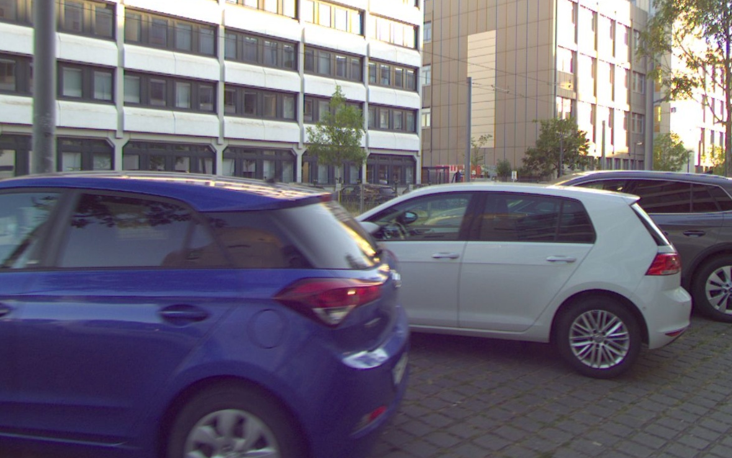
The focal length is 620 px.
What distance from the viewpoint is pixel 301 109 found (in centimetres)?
3948

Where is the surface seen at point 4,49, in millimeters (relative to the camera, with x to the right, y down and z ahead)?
(-16568, -7896, 27400)

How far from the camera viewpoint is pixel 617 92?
66.5 metres

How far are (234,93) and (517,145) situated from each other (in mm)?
32873

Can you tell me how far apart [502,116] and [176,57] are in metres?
37.1

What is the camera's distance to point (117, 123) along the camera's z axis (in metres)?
31.1

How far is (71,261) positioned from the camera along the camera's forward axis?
2.91 metres

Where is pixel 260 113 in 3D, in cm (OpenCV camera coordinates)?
(-654, -686, 3760)

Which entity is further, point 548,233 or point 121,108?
point 121,108

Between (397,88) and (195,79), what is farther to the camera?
(397,88)

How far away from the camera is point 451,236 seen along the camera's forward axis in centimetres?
523

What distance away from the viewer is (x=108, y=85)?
102 ft

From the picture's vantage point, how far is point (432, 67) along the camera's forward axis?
67183 mm

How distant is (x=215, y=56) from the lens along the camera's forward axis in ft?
115

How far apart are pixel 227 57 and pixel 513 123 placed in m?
33.7

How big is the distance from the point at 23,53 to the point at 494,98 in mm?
44768

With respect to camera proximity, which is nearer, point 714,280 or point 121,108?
point 714,280

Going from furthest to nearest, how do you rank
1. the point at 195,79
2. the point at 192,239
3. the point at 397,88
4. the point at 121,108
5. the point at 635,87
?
the point at 635,87 > the point at 397,88 > the point at 195,79 > the point at 121,108 > the point at 192,239

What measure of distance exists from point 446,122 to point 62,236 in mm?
65044

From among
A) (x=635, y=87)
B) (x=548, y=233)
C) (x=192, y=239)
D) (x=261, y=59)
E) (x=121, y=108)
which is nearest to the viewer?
(x=192, y=239)

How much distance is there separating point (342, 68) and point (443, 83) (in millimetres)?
26127

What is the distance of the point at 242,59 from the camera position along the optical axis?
36174 millimetres

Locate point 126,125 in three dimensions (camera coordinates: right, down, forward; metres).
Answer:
(-12.39, -5.13, 31.30)
